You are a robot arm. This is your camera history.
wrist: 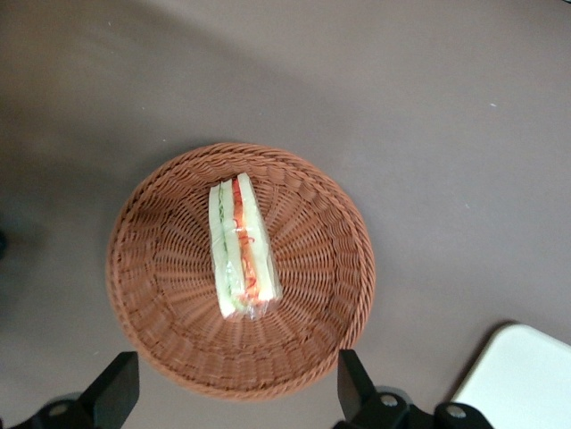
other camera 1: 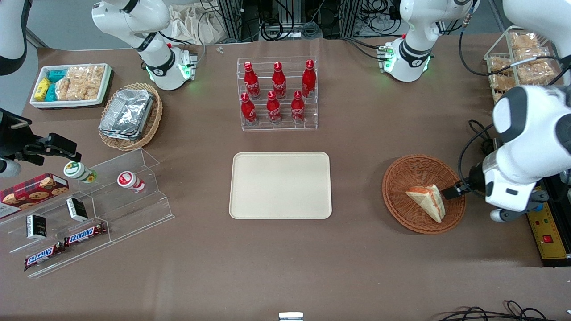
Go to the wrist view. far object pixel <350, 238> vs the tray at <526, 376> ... the tray at <526, 376>
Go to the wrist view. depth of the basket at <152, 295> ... 16.3 inches
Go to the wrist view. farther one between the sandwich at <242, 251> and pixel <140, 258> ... pixel <140, 258>
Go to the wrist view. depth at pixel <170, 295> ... 16.6 inches
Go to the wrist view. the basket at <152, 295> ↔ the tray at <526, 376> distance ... 19.4 inches
